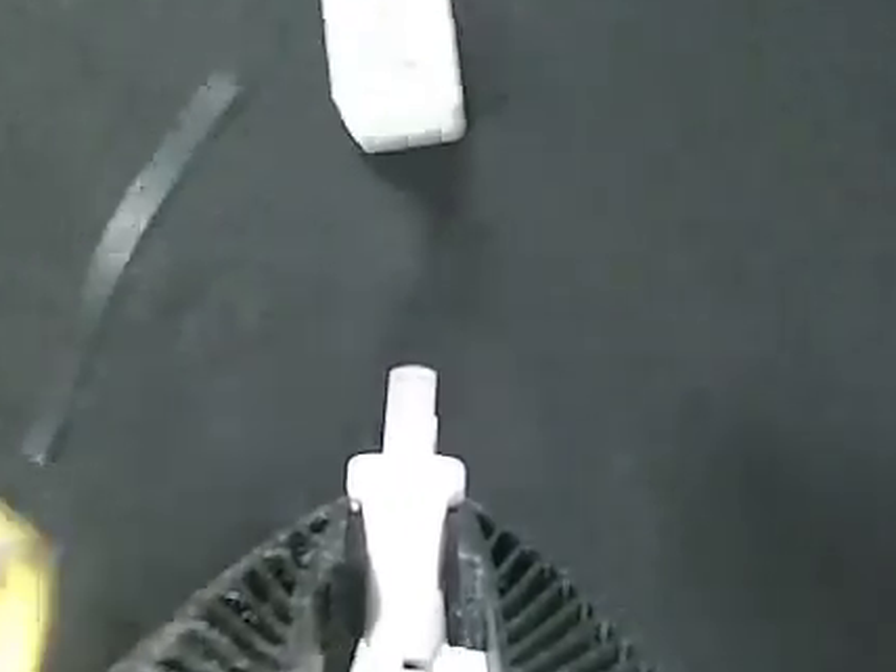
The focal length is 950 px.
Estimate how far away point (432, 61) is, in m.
0.232
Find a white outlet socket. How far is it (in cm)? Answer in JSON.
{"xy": [394, 55], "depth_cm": 22.8}
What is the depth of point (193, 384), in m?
0.241
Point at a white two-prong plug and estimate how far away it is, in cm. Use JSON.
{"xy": [402, 589], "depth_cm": 12.2}
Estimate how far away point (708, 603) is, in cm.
22.6
